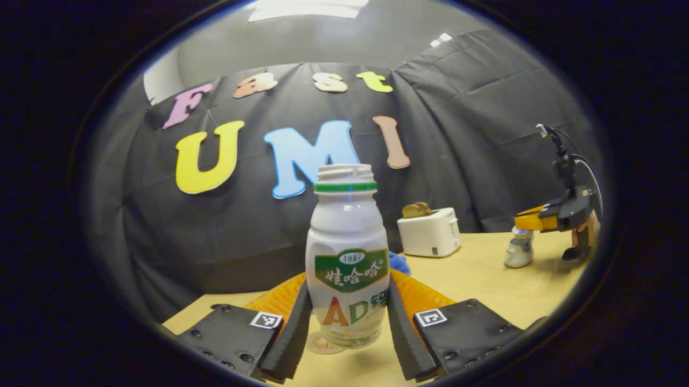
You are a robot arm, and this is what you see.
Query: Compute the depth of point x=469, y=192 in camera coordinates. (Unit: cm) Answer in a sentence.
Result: Point x=469, y=192 sits about 80.3 centimetres away.
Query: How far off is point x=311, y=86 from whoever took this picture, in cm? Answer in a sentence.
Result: The camera is 71.9 centimetres from point x=311, y=86.
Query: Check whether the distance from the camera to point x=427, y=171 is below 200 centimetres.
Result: yes
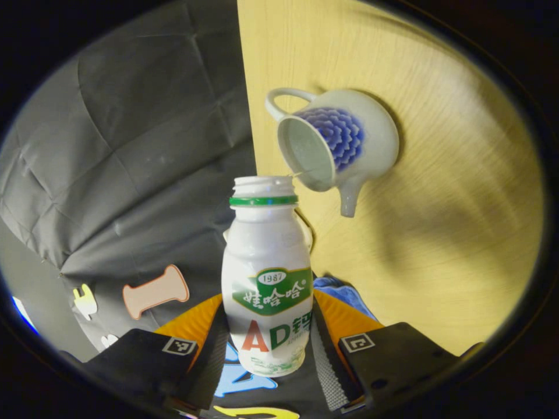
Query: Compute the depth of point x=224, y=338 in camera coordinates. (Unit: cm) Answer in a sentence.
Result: Point x=224, y=338 sits about 8.7 centimetres away.
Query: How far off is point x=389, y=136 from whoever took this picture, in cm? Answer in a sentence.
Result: The camera is 12.1 centimetres from point x=389, y=136.
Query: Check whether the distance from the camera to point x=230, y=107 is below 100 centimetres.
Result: yes
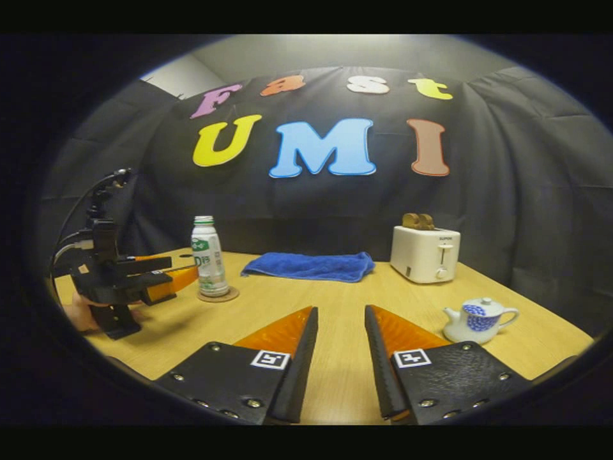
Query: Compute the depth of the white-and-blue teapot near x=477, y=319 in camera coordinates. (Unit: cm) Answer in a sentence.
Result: The white-and-blue teapot near x=477, y=319 sits about 11.8 centimetres away.
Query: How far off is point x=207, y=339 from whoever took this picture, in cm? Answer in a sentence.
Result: The camera is 18.4 centimetres from point x=207, y=339.
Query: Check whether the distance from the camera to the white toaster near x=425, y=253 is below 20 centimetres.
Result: no
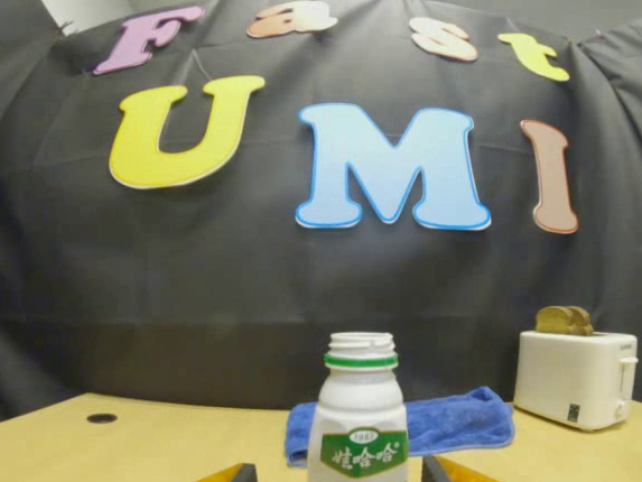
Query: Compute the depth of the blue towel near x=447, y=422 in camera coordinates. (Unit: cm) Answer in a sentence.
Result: The blue towel near x=447, y=422 sits about 45.2 centimetres away.
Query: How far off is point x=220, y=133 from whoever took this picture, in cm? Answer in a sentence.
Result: The camera is 71.8 centimetres from point x=220, y=133.
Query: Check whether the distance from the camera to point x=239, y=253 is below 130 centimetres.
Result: yes
